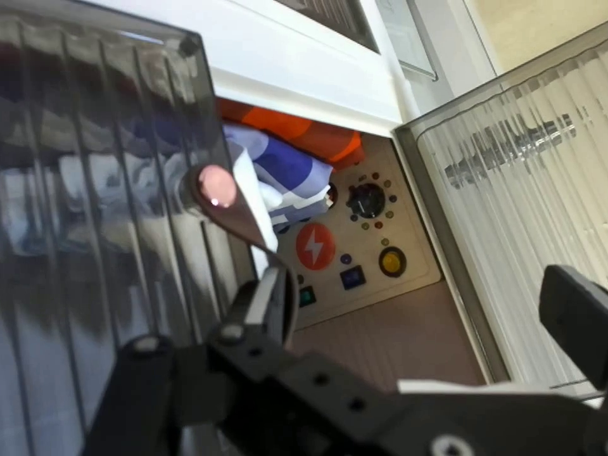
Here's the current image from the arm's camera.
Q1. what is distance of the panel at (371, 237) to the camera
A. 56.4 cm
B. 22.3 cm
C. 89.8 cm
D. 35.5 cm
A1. D. 35.5 cm

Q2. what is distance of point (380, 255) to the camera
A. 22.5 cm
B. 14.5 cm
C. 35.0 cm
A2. C. 35.0 cm

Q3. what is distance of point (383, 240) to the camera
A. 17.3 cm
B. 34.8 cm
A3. B. 34.8 cm

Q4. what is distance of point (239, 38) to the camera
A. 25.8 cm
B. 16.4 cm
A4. A. 25.8 cm

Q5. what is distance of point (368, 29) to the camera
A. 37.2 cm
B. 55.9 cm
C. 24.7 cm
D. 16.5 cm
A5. A. 37.2 cm

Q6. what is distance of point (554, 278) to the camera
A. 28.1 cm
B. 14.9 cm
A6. B. 14.9 cm

